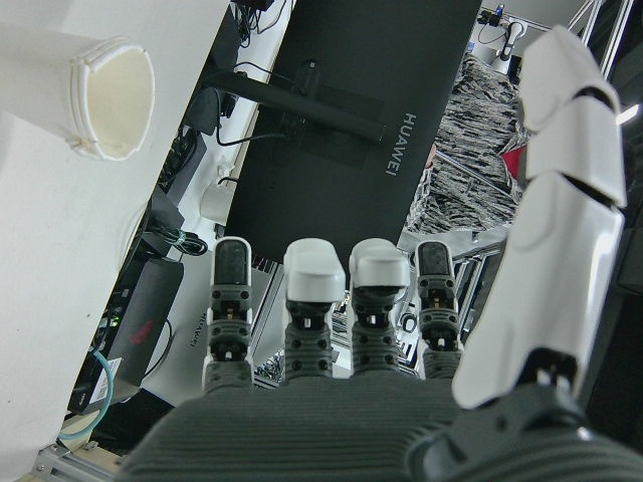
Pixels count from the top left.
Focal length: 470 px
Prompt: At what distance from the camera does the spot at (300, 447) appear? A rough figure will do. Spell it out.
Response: Four inches

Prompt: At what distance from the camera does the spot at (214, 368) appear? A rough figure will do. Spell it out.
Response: Seven inches

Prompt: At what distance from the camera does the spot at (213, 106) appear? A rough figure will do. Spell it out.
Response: Thirty-four inches

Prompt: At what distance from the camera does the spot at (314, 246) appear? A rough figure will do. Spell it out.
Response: Seven inches

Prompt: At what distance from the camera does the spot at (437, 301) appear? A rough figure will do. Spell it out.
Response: Eight inches

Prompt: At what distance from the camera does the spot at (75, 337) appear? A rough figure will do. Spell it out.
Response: Twenty-five inches

